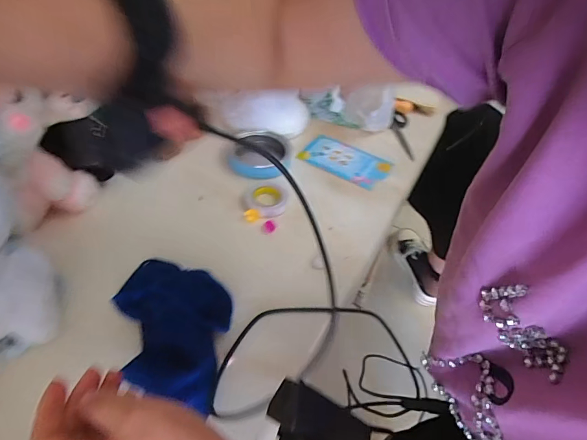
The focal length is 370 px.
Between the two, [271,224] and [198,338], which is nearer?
[198,338]

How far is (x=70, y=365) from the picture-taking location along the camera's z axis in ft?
1.18

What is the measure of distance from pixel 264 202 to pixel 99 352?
265 millimetres

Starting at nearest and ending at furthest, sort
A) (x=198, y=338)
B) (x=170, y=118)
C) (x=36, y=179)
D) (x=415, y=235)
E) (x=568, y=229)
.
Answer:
(x=568, y=229), (x=170, y=118), (x=198, y=338), (x=36, y=179), (x=415, y=235)

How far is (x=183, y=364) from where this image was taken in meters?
0.33

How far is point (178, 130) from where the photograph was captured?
0.21 m

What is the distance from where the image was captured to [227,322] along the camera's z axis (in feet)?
1.25

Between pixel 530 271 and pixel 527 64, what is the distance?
10.1cm

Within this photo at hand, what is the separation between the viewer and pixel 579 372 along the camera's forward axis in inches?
7.69

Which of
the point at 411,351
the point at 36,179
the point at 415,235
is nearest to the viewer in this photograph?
the point at 36,179

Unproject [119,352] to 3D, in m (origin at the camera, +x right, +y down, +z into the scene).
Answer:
(-0.173, 0.132, 0.369)

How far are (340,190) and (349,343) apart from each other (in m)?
0.31

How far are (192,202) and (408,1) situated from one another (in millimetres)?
396

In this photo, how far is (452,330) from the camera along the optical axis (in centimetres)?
25.3

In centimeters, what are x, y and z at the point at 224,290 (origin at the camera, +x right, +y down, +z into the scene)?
(-7.7, 7.9, 41.1)

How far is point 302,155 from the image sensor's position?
626mm

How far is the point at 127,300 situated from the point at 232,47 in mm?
279

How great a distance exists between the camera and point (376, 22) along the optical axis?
20.4 cm

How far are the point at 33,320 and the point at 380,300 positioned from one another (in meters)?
0.80

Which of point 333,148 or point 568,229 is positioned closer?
point 568,229

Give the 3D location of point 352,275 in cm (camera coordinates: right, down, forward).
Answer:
(7.6, 7.1, 47.3)

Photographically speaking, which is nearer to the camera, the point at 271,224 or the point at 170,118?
the point at 170,118

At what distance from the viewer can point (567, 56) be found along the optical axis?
0.15 m
